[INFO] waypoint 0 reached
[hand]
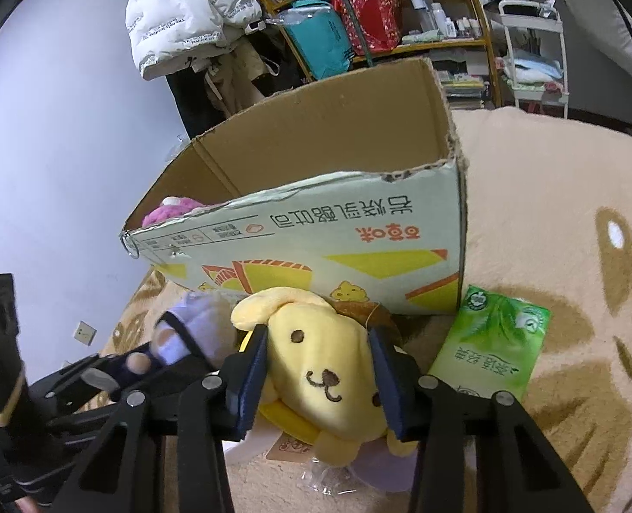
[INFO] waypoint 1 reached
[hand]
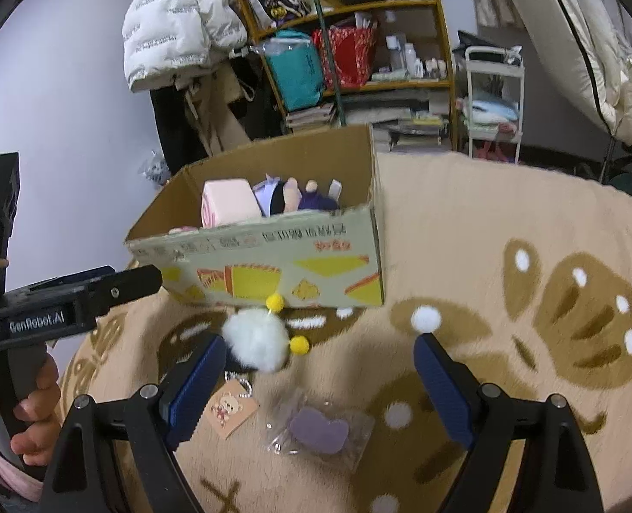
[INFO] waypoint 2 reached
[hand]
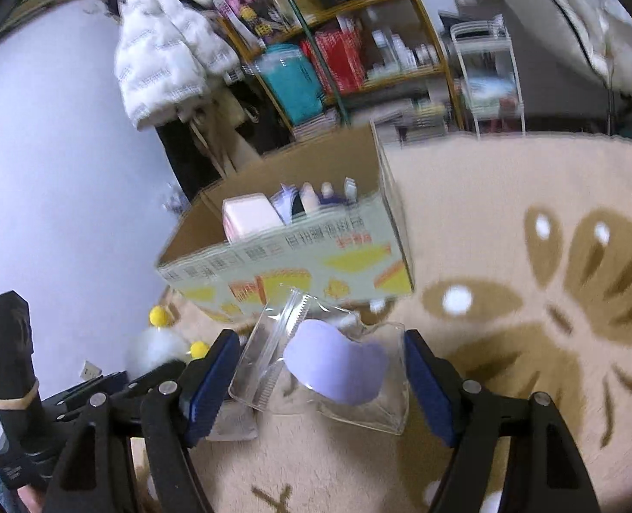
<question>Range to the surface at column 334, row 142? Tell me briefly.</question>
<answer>Roughly 0.270 meters.</answer>
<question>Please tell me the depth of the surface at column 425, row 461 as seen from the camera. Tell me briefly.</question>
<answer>About 0.135 meters from the camera.</answer>
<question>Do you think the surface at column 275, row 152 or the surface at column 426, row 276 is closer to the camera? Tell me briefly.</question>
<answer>Going with the surface at column 426, row 276.</answer>
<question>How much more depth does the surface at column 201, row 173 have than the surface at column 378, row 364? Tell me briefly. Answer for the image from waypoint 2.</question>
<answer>by 0.919 meters</answer>
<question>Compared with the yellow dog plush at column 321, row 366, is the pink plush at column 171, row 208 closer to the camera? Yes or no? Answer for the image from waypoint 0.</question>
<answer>No.</answer>
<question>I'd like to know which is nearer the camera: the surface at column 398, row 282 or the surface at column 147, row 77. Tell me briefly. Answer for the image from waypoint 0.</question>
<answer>Going with the surface at column 398, row 282.</answer>
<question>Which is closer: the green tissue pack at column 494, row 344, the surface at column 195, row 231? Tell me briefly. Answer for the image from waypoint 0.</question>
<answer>The green tissue pack at column 494, row 344 is in front.</answer>
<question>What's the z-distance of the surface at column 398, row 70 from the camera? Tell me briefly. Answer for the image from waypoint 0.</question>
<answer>The surface at column 398, row 70 sits about 0.159 meters away.</answer>
